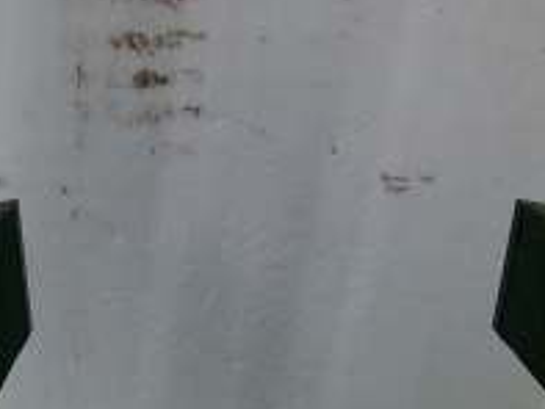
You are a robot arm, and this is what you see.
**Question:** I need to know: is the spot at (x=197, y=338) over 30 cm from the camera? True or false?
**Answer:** False

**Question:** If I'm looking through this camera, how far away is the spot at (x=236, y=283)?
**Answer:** 19.5 cm

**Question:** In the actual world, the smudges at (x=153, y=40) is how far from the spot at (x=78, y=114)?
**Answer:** 3.3 cm

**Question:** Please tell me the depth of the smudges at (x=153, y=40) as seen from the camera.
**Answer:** 17.7 cm

